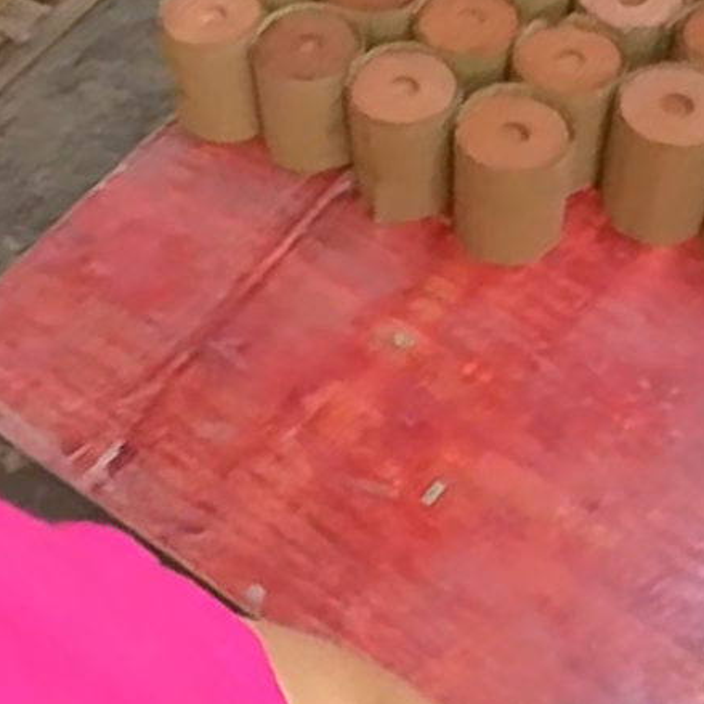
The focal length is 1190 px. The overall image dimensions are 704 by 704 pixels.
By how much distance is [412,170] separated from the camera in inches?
33.64

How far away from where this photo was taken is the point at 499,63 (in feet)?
2.87

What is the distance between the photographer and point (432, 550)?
0.79 m

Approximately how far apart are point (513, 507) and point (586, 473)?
0.06m

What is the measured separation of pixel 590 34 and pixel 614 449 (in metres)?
0.31

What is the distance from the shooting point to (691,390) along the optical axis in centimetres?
83.3

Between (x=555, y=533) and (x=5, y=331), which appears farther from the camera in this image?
(x=5, y=331)

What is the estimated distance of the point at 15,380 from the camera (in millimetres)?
865

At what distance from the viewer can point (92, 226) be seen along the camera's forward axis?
3.073ft

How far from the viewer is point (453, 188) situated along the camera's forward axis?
86.3 cm

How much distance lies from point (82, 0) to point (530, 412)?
1.13m

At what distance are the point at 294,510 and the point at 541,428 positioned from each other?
17.7 cm

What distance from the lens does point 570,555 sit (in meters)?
0.78

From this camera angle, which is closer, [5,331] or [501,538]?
[501,538]

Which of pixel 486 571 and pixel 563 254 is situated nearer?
pixel 486 571

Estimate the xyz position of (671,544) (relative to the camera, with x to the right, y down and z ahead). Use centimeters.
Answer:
(20.6, 12.3, 77.9)

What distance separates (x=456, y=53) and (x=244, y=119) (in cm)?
17.9

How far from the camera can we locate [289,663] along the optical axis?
0.927ft

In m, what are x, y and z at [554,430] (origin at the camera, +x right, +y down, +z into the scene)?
(0.138, 0.053, 0.821)

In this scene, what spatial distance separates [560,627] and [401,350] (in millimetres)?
224

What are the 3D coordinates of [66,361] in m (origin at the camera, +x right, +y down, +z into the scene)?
(-0.210, 0.007, 0.874)
